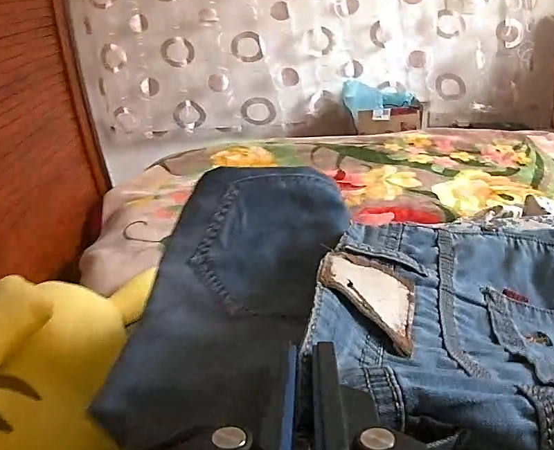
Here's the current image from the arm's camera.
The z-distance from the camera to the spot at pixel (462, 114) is 183.3 cm.
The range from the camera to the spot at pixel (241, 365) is 20.6 cm.
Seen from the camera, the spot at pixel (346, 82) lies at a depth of 182.4 cm.
